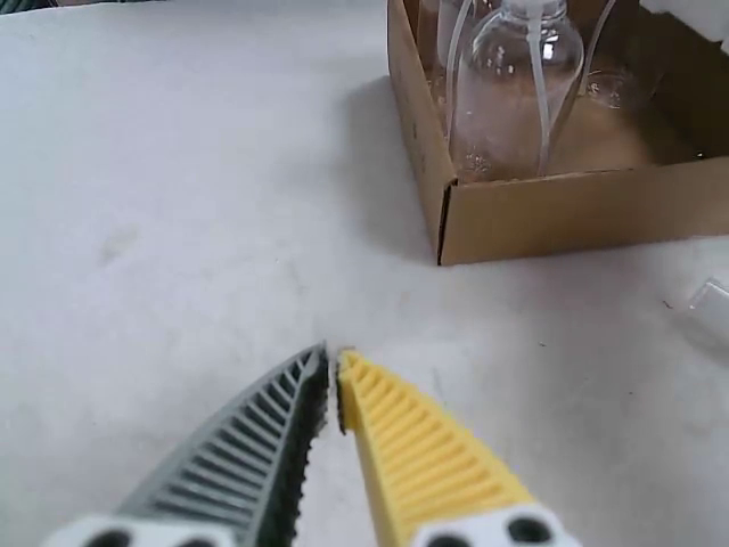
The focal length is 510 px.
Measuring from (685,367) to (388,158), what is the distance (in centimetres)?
17.0

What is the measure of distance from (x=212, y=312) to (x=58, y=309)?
0.222 feet

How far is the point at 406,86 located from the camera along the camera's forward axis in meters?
0.272

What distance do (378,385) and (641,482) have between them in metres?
0.112

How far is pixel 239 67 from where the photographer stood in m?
0.346

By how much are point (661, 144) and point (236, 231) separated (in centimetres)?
23.1

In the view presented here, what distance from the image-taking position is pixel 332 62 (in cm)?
34.7

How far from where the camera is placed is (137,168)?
28.3 centimetres

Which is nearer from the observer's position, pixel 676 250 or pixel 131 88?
pixel 676 250

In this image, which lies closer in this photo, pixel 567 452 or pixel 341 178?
pixel 567 452

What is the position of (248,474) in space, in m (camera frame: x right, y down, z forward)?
(-0.020, 0.035, 0.089)

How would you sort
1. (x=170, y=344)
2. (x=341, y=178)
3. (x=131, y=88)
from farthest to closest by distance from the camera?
(x=131, y=88), (x=341, y=178), (x=170, y=344)

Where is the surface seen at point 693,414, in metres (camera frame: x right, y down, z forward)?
(0.118, 0.051, 0.186)

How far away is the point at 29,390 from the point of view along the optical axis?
0.653 feet

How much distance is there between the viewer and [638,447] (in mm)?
180

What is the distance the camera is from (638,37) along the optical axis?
0.970ft

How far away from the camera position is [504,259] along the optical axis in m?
0.235
